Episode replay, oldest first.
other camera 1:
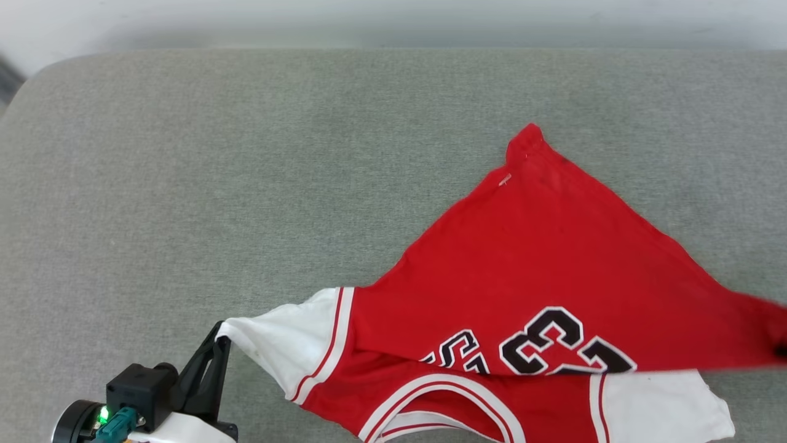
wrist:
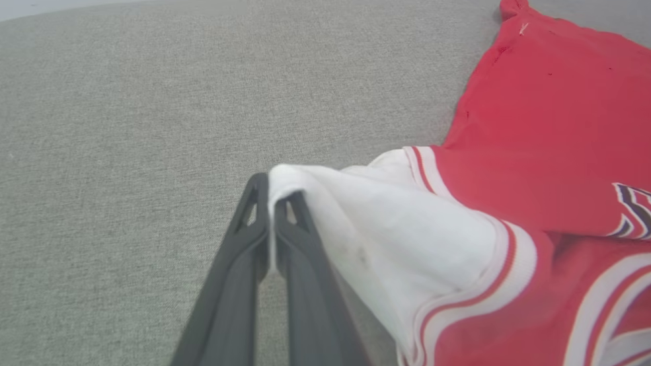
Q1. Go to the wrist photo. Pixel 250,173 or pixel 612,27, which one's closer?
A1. Pixel 250,173

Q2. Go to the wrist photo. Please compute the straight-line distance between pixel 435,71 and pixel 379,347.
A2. About 221 millimetres

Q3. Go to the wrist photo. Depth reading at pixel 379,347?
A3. About 159 millimetres

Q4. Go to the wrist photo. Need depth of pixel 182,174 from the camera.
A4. About 201 millimetres

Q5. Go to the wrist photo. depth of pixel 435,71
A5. About 280 millimetres

